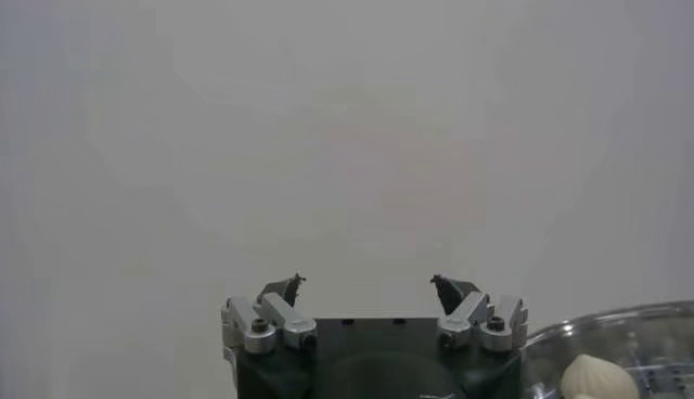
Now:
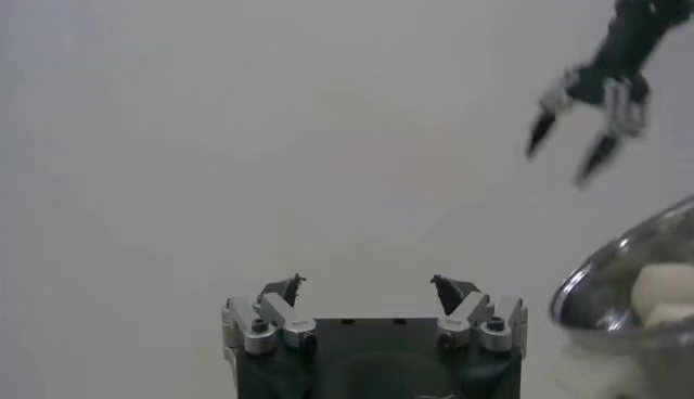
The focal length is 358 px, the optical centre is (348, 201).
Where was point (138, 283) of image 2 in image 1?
[117, 223]
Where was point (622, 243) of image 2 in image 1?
[569, 328]
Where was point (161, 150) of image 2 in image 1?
[179, 104]
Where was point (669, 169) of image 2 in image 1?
[629, 272]
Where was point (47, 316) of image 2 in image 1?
[16, 226]
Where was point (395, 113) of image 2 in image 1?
[408, 143]
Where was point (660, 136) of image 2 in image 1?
[632, 240]
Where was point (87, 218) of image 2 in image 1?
[86, 145]
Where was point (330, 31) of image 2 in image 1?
[373, 48]
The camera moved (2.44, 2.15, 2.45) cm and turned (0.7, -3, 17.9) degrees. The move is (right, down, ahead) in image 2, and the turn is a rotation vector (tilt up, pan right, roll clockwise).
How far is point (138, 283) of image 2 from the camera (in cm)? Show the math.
Same point in image 1: (117, 223)
Lens distortion: small
Without the rotation = (117, 223) rotated by (-0.7, 3, -17.9) degrees = (160, 292)
Parallax in x = 160 - 138 = 22 px
Pixels from centre = 160 - 348 = -188 px
Depth = (focal length × move right - pixels from centre × move ahead) / parallax = (358 × 2.44 - (-188) × 2.45) / 22 = (873.52 - (-460.6)) / 22 = 1334.12 / 22 = 60.6 cm
